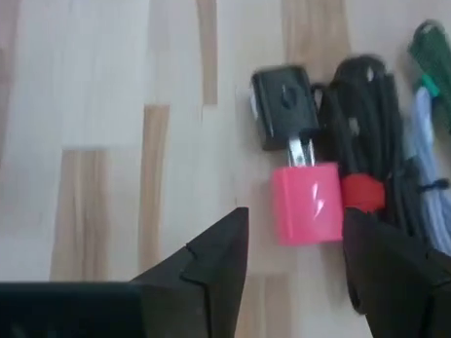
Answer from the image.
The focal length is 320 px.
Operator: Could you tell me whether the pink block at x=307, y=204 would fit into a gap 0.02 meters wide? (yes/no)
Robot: No
